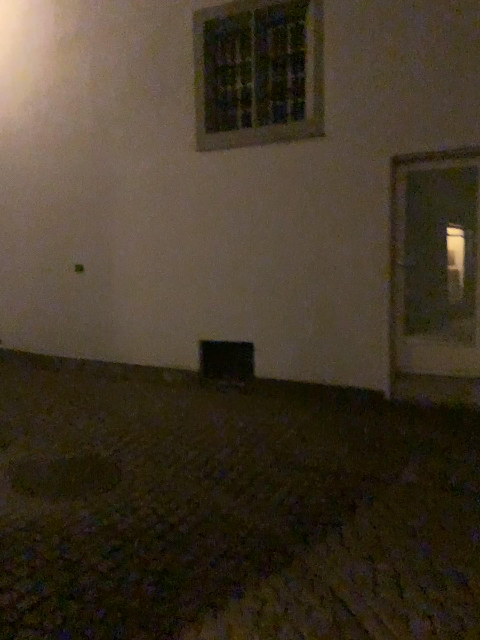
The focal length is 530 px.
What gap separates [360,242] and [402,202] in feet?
1.67

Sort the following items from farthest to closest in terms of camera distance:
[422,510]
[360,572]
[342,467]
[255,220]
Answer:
[255,220] → [342,467] → [422,510] → [360,572]

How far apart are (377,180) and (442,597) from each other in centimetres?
322

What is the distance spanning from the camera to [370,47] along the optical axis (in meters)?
4.40

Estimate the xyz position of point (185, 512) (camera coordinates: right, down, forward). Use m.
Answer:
(-0.31, 1.14, 3.05)

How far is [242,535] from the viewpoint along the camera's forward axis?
9.14ft

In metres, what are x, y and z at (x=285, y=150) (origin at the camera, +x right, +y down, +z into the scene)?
(0.42, -1.47, 4.80)

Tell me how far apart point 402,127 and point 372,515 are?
304cm

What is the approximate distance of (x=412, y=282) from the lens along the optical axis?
184 inches

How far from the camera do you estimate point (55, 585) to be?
2.31 metres

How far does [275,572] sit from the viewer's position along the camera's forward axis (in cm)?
246

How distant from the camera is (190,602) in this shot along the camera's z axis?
221 centimetres

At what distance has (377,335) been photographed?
4598mm

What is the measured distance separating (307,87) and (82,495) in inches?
148

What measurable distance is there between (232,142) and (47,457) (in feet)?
10.3

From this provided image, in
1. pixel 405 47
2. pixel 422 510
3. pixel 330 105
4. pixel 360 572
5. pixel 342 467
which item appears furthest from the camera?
pixel 330 105

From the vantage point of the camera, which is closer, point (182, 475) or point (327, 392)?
point (182, 475)

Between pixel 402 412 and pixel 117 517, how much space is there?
2514mm

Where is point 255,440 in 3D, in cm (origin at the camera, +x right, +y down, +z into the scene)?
(12, 96, 403)

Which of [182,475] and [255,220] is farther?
[255,220]

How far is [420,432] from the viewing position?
4.06 meters

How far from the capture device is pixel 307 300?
482cm

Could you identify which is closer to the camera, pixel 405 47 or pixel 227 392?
pixel 405 47
